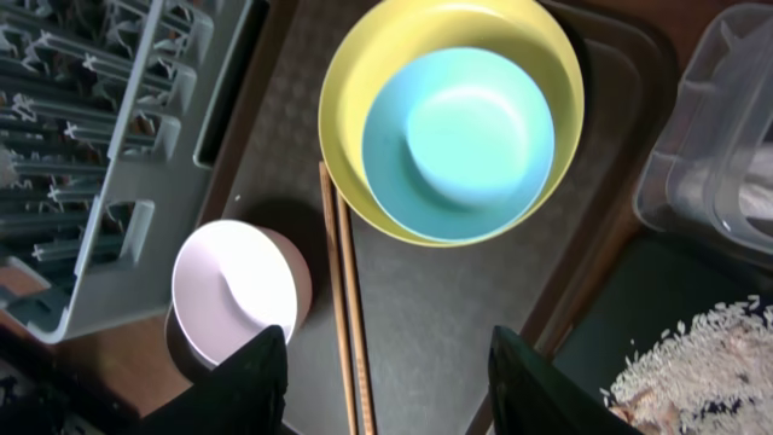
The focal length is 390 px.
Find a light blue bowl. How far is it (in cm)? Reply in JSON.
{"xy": [460, 143], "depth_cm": 28.6}
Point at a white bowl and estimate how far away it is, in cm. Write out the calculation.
Position in the image: (239, 277)
Opposite edges: (174, 306), (305, 263)
Size in the image = √((305 − 174)² + (306 − 263)²) = 138 px
Physical size ≈ 11.7 cm
Distance = focal length × physical size ÷ size in the image = 390 × 11.7 ÷ 138 = 33.1 cm
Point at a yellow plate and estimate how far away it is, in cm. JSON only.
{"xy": [408, 28], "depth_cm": 28.9}
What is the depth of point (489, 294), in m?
0.29
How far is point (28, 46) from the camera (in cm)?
40.8
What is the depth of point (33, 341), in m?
0.46
